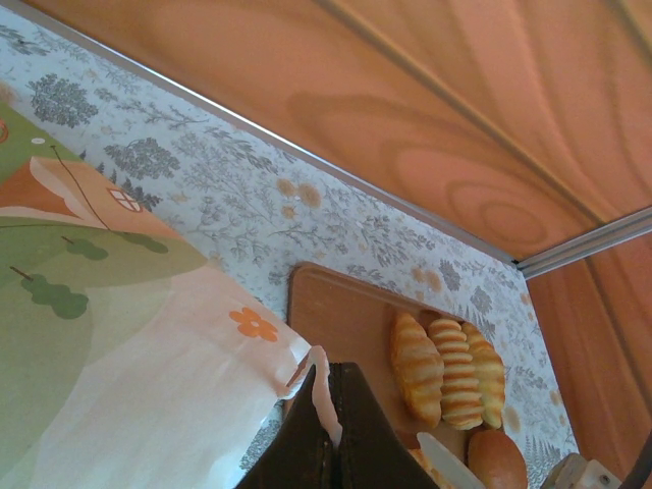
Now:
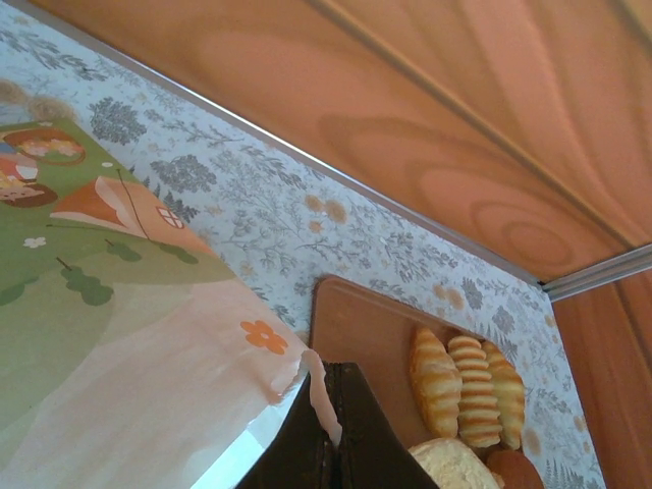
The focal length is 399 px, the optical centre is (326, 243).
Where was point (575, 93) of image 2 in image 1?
[550, 67]
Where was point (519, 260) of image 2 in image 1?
[494, 239]
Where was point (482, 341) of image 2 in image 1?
[461, 323]
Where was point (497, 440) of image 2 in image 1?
[480, 422]
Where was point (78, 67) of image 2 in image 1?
[14, 40]
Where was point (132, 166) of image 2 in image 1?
[83, 151]
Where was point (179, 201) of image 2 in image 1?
[139, 188]
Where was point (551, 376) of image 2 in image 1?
[528, 353]
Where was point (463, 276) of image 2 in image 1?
[440, 258]
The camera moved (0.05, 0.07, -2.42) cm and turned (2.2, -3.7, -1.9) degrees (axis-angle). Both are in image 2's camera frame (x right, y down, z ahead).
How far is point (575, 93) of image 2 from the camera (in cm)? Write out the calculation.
Same point in image 1: (550, 67)
Lens distortion: small
Without the rotation = (550, 67) rotated by (-2.2, 3.7, 1.9) degrees = (587, 87)
Parallax in x = 587 - 575 = 12 px
Pixels from centre = 587 - 326 = 261 px
Depth = (focal length × move right - pixels from centre × move ahead) / parallax = (399 × 0.05 - 261 × (-2.42)) / 12 = (19.95 - (-631.62)) / 12 = 651.57 / 12 = 54.3 cm
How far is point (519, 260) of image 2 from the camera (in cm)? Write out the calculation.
Same point in image 1: (494, 239)
Lens distortion: small
Without the rotation = (494, 239) rotated by (-2.2, 3.7, 1.9) degrees = (525, 261)
Parallax in x = 525 - 519 = 6 px, too small to triangulate
Estimated depth ≈ 88.6 cm
